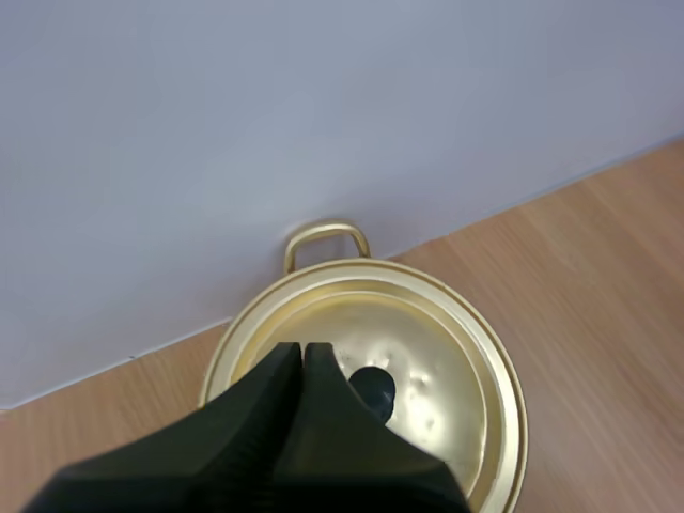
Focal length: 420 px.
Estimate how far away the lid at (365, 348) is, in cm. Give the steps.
True span ≈ 16.3 cm
Edges: (249, 303), (524, 411)
Span in pixels = √((524 - 249)² + (411 - 303)²) = 295 px
Distance from the camera = focal length · true span / span in pixels = 420 · 16.3 / 295 = 23.2 cm
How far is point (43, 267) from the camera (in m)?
0.181
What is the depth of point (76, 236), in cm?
17.5
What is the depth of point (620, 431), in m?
0.293
